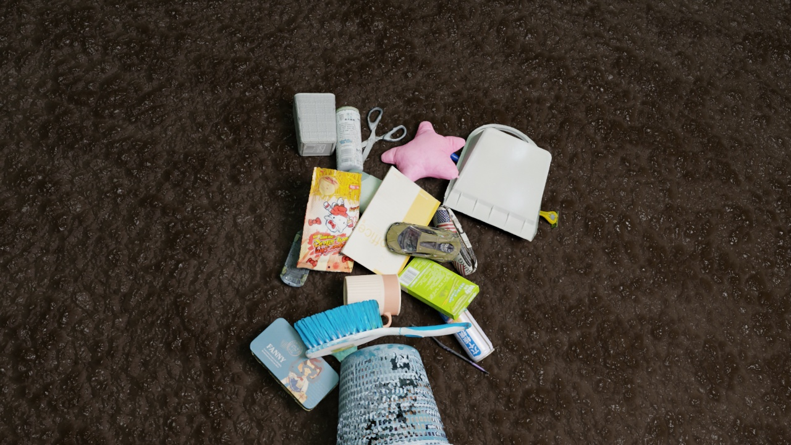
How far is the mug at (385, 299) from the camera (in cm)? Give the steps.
Opposite edges: (343, 300), (401, 300)
Actual size parallel to the image plane ≈ 11.5 cm
Size in the image = 401 − 343 = 58 px
Focal length ≈ 570 px
Distance from the camera = focal length × actual size / size in the image = 570 × 11.5 / 58 = 113.0 cm
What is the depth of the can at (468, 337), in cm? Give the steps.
Opposite edges: (443, 314), (475, 361)
Actual size parallel to the image plane ≈ 11.8 cm
Size in the image = √((475 − 443)² + (361 − 314)²) = 57 px
Distance from the camera = focal length × actual size / size in the image = 570 × 11.8 / 57 = 118.0 cm
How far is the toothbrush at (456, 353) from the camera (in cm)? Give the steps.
Opposite edges: (430, 337), (488, 374)
Actual size parallel to the image plane ≈ 14.0 cm
Size in the image = √((488 − 430)² + (374 − 337)²) = 69 px
Distance from the camera = focal length × actual size / size in the image = 570 × 14.0 / 69 = 115.7 cm
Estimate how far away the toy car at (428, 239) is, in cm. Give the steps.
Opposite edges: (385, 234), (460, 249)
Actual size parallel to the image plane ≈ 15.8 cm
Size in the image = √((460 − 385)² + (249 − 234)²) = 76 px
Distance from the camera = focal length × actual size / size in the image = 570 × 15.8 / 76 = 118.5 cm
